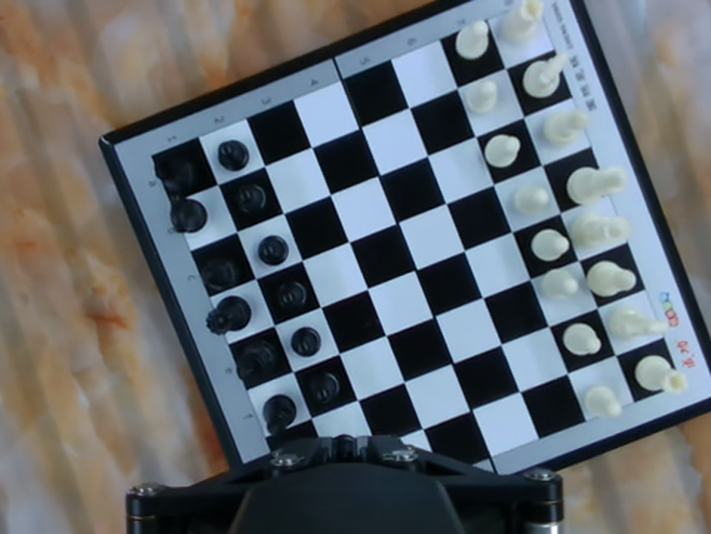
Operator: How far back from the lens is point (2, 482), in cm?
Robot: 31.4
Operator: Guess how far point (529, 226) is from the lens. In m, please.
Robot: 0.294
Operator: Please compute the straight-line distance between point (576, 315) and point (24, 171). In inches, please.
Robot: 10.2
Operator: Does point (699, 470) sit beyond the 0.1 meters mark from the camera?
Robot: yes
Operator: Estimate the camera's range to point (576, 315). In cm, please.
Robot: 29.5
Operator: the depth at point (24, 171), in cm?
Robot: 31.0
